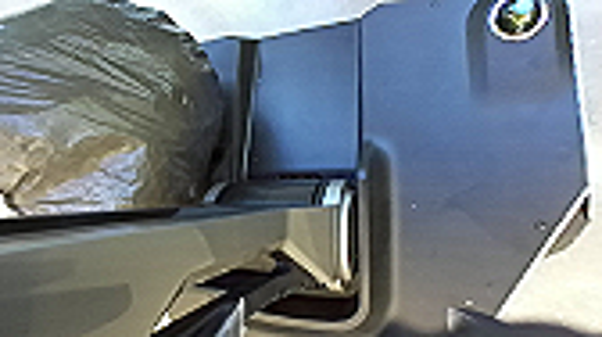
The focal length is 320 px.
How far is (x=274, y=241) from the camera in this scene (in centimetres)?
24.5

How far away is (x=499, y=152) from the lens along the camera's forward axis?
0.353 meters

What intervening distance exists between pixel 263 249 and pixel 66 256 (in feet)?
0.422

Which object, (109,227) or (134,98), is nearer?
(109,227)

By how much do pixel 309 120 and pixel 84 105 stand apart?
0.285 meters

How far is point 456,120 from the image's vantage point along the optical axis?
0.372m

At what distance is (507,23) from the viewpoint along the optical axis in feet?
1.179

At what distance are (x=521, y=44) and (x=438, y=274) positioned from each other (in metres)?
0.269

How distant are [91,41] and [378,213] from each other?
34.4cm

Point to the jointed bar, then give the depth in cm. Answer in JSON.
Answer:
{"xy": [134, 259], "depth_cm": 14.7}

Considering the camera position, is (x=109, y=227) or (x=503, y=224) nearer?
(x=109, y=227)

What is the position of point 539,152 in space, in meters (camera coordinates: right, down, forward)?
(0.251, -0.017, 0.339)

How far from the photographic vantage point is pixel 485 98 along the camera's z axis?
365mm

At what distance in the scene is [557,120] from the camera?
33.6 centimetres

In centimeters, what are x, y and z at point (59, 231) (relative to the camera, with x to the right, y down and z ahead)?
(-9.9, 2.6, 13.3)

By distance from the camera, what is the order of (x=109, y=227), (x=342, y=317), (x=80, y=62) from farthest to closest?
(x=342, y=317) → (x=80, y=62) → (x=109, y=227)

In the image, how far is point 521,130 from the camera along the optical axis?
34.8 cm

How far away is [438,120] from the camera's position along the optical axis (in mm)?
379

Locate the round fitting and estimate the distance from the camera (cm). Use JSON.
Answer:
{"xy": [521, 16], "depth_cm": 35.4}
